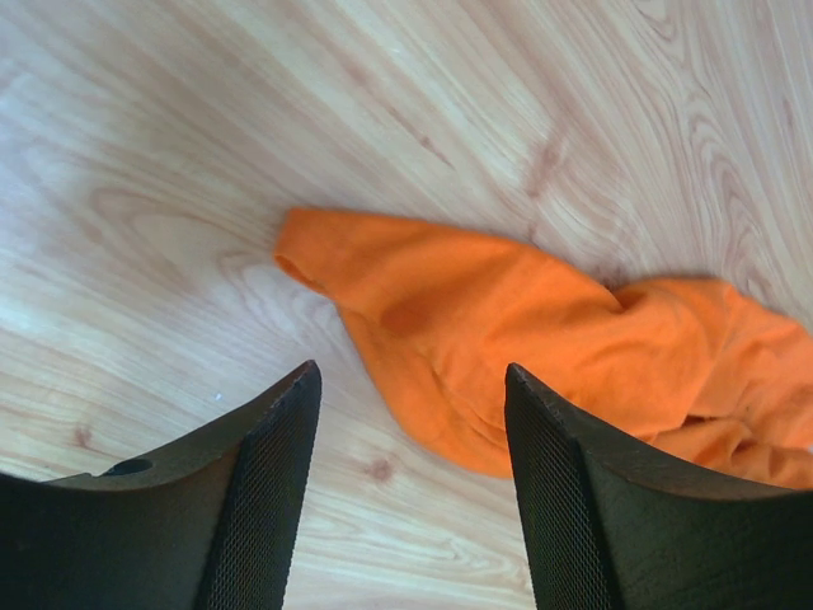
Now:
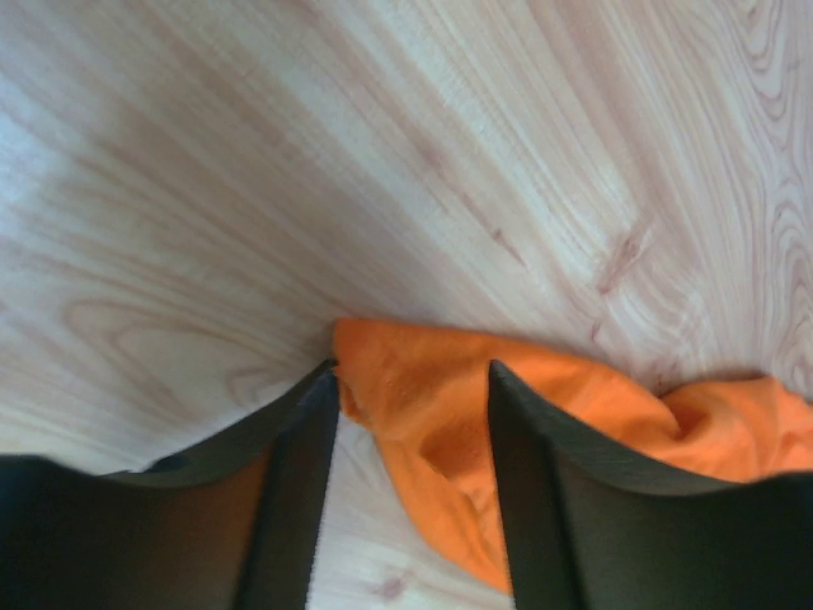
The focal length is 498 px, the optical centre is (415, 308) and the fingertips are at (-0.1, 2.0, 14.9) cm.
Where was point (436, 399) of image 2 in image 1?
[387, 275]
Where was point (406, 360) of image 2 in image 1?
[355, 242]
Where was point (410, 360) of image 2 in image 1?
[359, 242]
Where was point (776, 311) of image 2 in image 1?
[714, 222]
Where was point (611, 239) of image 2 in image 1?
[531, 148]
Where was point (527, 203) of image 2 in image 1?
[446, 114]
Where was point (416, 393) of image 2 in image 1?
[368, 269]
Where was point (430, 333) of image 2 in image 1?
[372, 221]
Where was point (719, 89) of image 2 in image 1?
[607, 15]
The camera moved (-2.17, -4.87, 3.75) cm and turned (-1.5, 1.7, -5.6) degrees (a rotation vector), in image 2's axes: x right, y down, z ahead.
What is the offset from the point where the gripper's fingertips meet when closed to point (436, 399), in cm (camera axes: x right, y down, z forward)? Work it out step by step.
Match in image 1: (387, 275)
Lens distortion: small
Corrected for the turn = (387, 275) rotated by (1.5, -1.7, 5.6) degrees = (376, 259)
Shift in y = 259 - 399 = -140 px
Pixels from centre = 259 - 308 = -49 px
Depth = (focal length × move down - pixels from centre × move ahead) / shift = (498 × (-4.87) - (-49) × 3.75) / (-140) = (-2425.26 - (-183.75)) / (-140) = -2241.51 / (-140) = 16.0 cm
Right of the camera = (x - centre x) × depth / focal length = (436 - 415) × 16.0 / 498 = 0.7 cm
Down from the camera = (y - centre y) × depth / focal length = (399 - 308) × 16.0 / 498 = 2.9 cm
Offset = (right, down, depth) - fingertips = (0.7, 2.9, 16.0) - (-0.1, 2.0, 14.9) = (0.8, 0.9, 1.1) cm
Between the fingers? maybe
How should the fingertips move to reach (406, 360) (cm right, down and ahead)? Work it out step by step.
Match in image 1: (355, 242)
Lens distortion: small
Corrected for the turn = (355, 242) rotated by (1.5, -1.7, 5.6) degrees = (347, 222)
Shift in y = 222 - 360 = -138 px
Pixels from centre = 222 - 308 = -86 px
Depth = (focal length × move down - pixels from centre × move ahead) / shift = (498 × (-4.87) - (-86) × 3.75) / (-138) = (-2425.26 - (-322.5)) / (-138) = -2102.76 / (-138) = 15.2 cm
Right of the camera = (x - centre x) × depth / focal length = (406 - 415) × 15.2 / 498 = -0.3 cm
Down from the camera = (y - centre y) × depth / focal length = (360 - 308) × 15.2 / 498 = 1.6 cm
Offset = (right, down, depth) - fingertips = (-0.3, 1.6, 15.2) - (-0.1, 2.0, 14.9) = (-0.2, -0.4, 0.3) cm
Between the fingers? maybe
